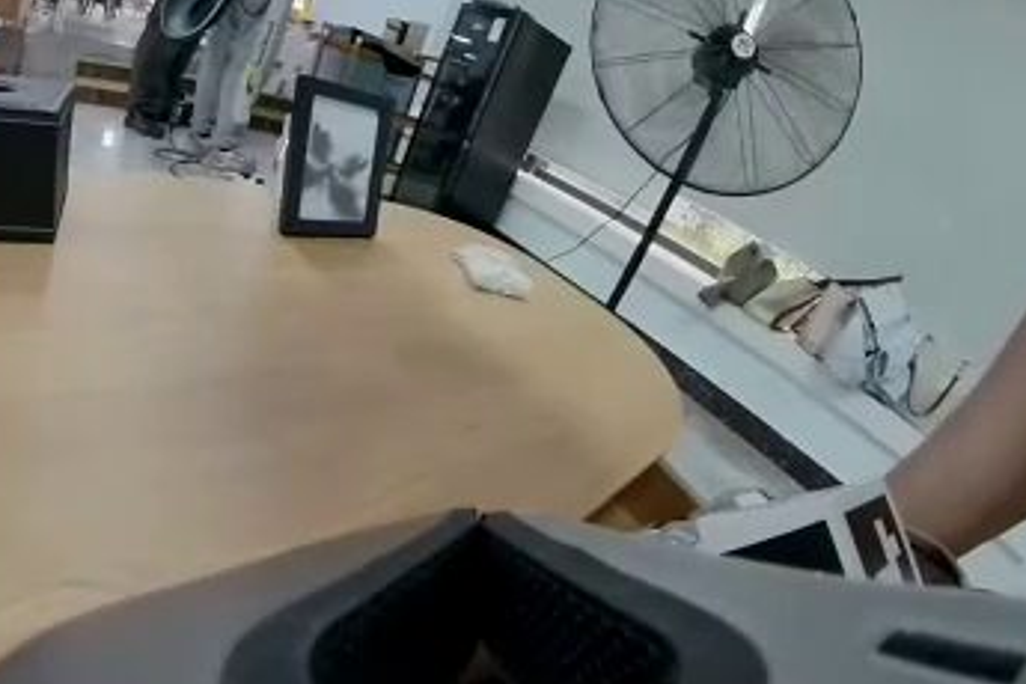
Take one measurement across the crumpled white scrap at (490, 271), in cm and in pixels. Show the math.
Real size ≈ 8.7 cm
Opposite edges: (457, 261), (530, 285)
Apparent size = √((530 - 457)² + (285 - 261)²) = 77 px
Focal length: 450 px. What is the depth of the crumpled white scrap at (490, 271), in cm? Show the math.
Distance = focal length · real size / apparent size = 450 · 8.7 / 77 = 50.8 cm
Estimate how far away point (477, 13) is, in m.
1.791
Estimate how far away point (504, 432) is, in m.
0.287
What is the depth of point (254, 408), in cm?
22.3
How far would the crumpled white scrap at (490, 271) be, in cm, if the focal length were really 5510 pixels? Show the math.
Distance = focal length · real size / apparent size = 5510 · 8.7 / 77 = 622.6 cm
